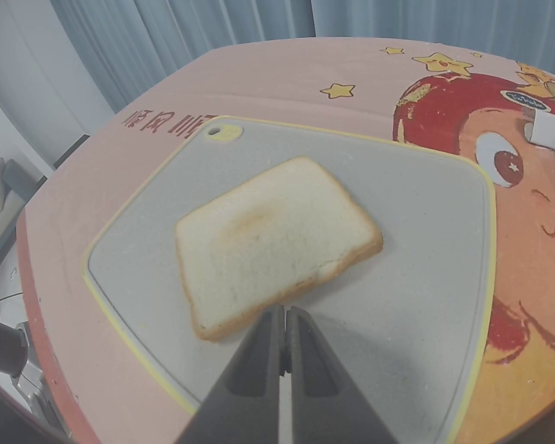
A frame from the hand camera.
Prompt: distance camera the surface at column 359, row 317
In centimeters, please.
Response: 9.4 cm.

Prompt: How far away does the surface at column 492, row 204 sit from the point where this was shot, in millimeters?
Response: 100 mm.

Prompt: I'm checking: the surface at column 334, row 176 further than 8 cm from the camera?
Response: Yes.

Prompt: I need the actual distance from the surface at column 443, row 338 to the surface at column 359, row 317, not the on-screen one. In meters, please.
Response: 0.039 m.

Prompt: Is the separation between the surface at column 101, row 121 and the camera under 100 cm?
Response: No.

